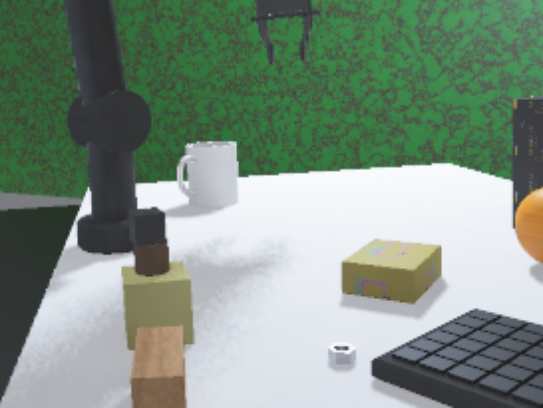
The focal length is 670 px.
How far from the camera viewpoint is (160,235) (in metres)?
0.513

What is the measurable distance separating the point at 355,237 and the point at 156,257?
361 millimetres

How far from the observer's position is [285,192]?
112.8 cm

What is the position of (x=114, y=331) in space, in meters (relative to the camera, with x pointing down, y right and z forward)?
(0.104, -0.128, 0.542)

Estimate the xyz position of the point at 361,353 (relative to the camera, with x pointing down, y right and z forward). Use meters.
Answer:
(0.105, 0.061, 0.503)

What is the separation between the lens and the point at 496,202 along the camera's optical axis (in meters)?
1.005

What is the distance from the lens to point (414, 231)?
0.846 m

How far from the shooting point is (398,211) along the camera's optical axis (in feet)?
3.140

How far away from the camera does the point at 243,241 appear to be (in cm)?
81.5

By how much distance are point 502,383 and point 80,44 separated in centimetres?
54.5

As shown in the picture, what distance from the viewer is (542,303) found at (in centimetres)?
60.2

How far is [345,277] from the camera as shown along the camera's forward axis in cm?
62.5

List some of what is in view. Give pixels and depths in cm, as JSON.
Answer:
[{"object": "cube", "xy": [158, 301], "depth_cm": 50.5}, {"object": "cylinder", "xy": [152, 259], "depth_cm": 51.3}]
